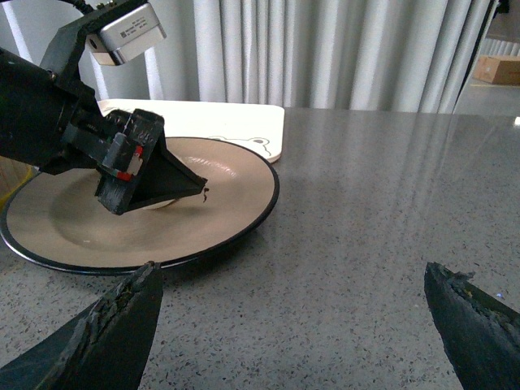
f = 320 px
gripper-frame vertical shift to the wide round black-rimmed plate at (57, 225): 7.6 centimetres down.
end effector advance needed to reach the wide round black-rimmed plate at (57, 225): 13.4 centimetres.
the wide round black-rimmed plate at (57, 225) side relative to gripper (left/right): Left.
